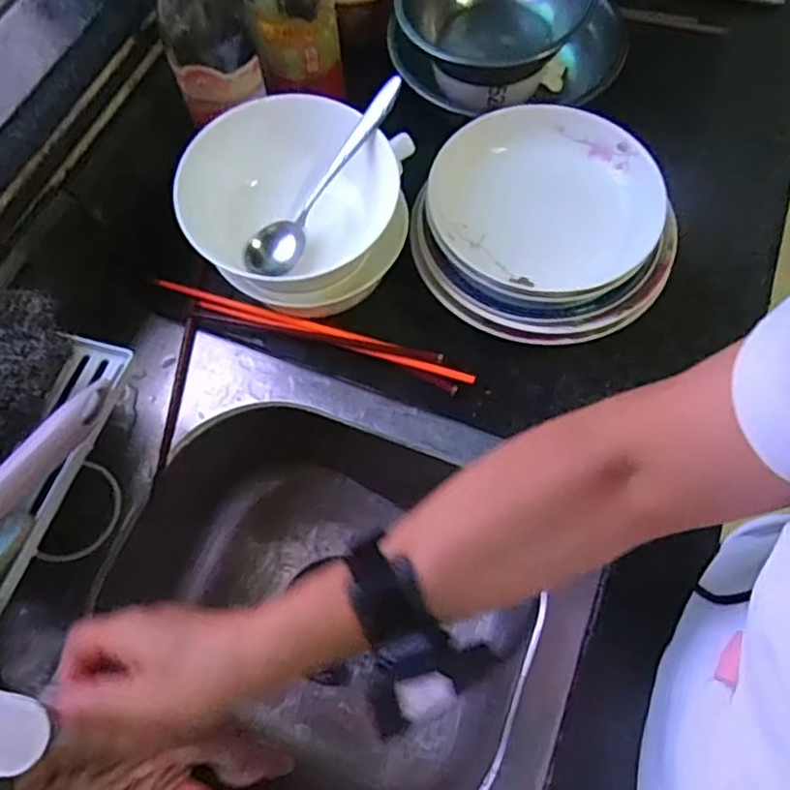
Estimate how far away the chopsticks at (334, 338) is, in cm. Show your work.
Opposite edges: (162, 287), (477, 378)
Real span ~ 26.9 cm
Span in pixels = sqrt((477 - 162)**2 + (378 - 287)**2) = 328 px
Focal length ~ 640 px
Depth = focal length * real span / span in pixels = 640 * 26.9 / 328 = 52.5 cm
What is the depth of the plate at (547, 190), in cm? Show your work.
Opposite edges: (425, 202), (667, 202)
Real span ~ 19.2 cm
Span in pixels = 667 - 425 = 242 px
Depth = focal length * real span / span in pixels = 640 * 19.2 / 242 = 50.8 cm
